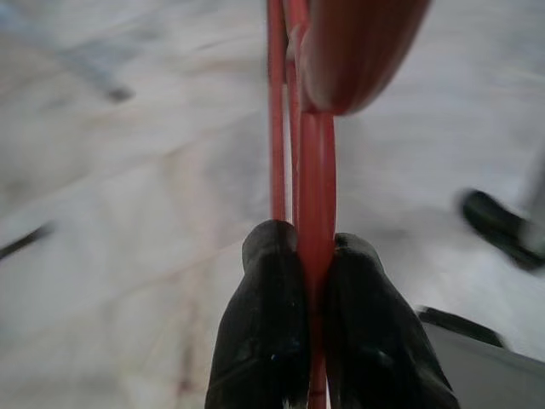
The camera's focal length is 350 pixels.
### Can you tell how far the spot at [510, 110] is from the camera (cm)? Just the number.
78.0

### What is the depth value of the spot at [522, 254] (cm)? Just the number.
60.6

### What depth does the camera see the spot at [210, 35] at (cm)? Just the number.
80.6

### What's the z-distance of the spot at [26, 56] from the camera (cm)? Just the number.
85.9

